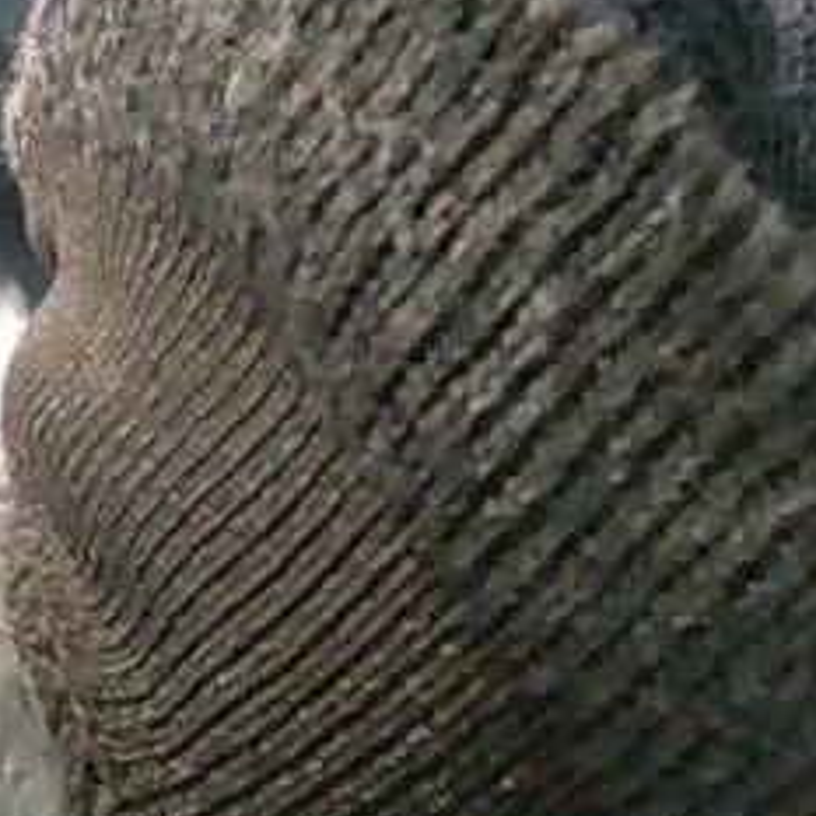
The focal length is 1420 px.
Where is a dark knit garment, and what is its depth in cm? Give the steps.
Location: (502, 537)
Edge pixels: (87, 801), (680, 64)
Span in pixels = √((680 - 87)² + (801 - 64)²) = 946 px
Real span ≈ 3.8 cm
Distance = focal length · real span / span in pixels = 1420 · 3.8 / 946 = 5.7 cm
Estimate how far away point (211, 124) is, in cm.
5.9
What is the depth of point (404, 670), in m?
0.06
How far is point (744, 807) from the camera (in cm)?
5.5
